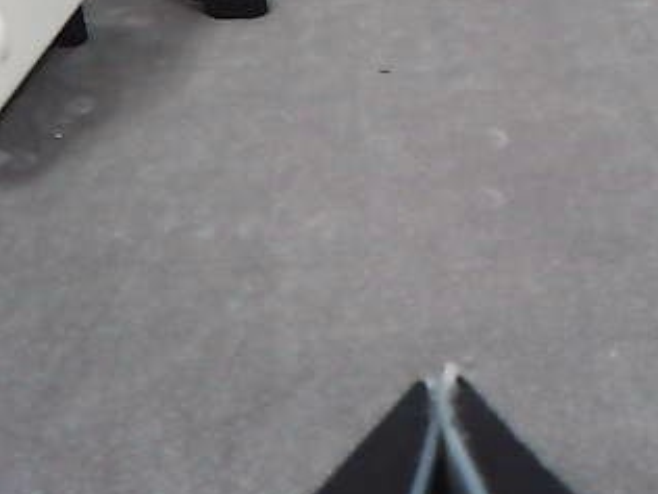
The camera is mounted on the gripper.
I want to know how far the point at (169, 415) is from the camera.
about 29.9 centimetres

For the log: distance between the point at (413, 180) and the point at (563, 61)?
about 15.1 centimetres

Which lies at a shorter distance from the camera: the point at (413, 180) or the point at (611, 397)?
the point at (611, 397)

